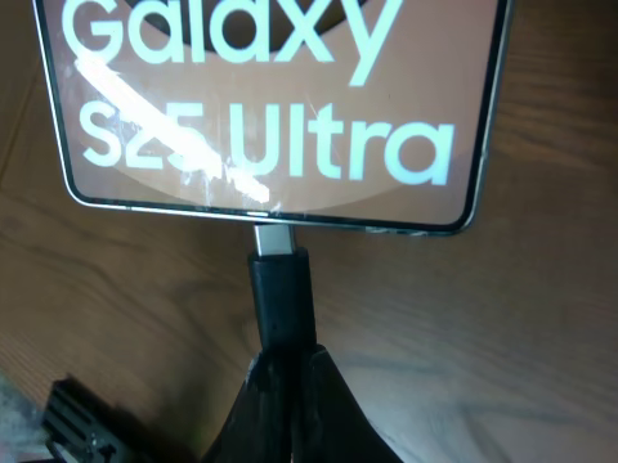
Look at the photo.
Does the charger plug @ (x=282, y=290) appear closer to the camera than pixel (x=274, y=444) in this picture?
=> nope
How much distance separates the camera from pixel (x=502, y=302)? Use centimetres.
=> 33.5 centimetres
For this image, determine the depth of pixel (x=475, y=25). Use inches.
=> 2.5 inches
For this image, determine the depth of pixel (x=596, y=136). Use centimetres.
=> 32.8 centimetres
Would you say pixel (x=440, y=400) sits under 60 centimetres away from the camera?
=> yep
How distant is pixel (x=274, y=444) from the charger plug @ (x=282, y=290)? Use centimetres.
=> 3.4 centimetres
